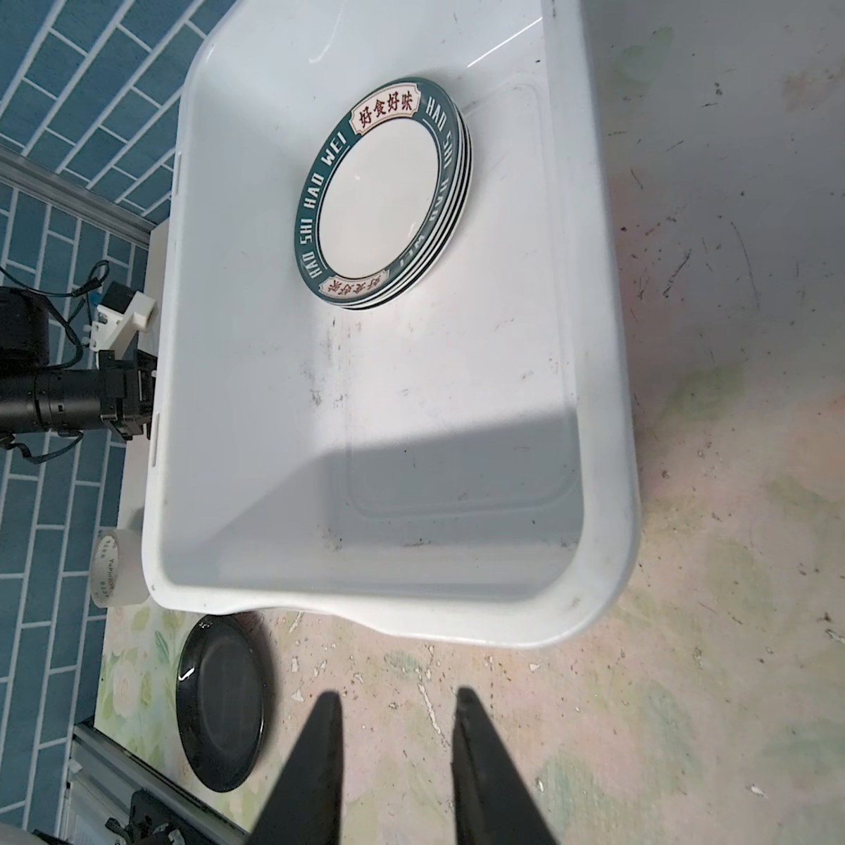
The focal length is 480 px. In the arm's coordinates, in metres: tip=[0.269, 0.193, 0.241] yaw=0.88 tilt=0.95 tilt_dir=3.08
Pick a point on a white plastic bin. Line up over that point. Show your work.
White plastic bin: pixel (393, 467)
Going straight down, the gripper lands at: (647, 621)
Gap right in the picture ≈ -0.169 m
Gap up in the picture ≈ 0.102 m
Picture right, in the arm's axes = (cos(yaw), sin(yaw)) = (cos(0.88), sin(0.88)) = (0.637, 0.771)
Picture up, in the arm's axes = (-sin(yaw), cos(yaw)) = (-0.771, 0.637)
Move = gap right × picture right + gap up × picture up = -0.169 × (0.637, 0.771) + 0.102 × (-0.771, 0.637) = (-0.186, -0.065) m
New position = tip + move = (0.269, 0.193) + (-0.186, -0.065) = (0.083, 0.128) m
Distance to move = √((-0.186)² + (-0.065)²) = 0.197 m
Lined up to begin with (within 0.02 m)? 0.197 ≥ 0.02, so no
